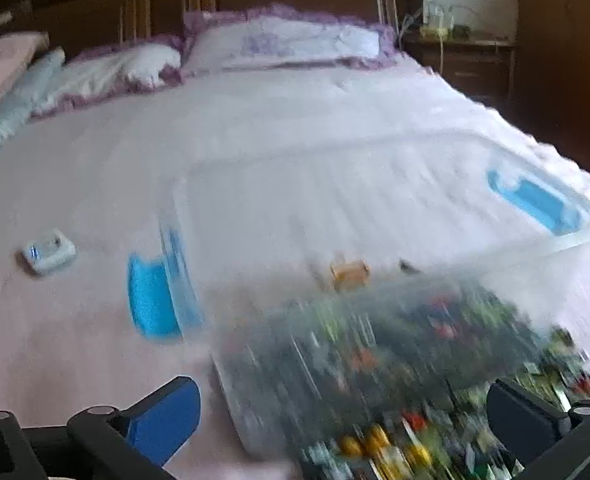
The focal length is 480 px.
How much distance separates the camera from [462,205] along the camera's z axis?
0.426m

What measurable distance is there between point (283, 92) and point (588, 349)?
1.010 meters

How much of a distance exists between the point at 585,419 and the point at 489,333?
223 mm

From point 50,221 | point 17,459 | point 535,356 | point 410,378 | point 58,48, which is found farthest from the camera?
point 58,48

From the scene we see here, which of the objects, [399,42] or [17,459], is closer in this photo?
[17,459]

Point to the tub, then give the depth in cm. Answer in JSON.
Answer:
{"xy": [559, 247], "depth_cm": 25.2}

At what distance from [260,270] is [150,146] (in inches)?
20.75

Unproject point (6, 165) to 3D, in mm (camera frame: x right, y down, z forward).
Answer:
(-678, -180, 964)

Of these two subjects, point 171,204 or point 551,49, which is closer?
point 171,204

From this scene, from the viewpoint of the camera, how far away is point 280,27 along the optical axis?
1.646 meters

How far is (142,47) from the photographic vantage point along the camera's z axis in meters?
1.578

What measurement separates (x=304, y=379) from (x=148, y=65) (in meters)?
1.456

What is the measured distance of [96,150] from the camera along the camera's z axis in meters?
0.922

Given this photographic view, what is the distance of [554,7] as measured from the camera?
1612 mm

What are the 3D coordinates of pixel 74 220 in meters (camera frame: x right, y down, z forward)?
(-0.320, -0.031, 0.643)

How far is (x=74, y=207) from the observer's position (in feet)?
2.239

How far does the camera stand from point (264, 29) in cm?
164.0

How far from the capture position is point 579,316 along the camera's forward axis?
15.15 inches
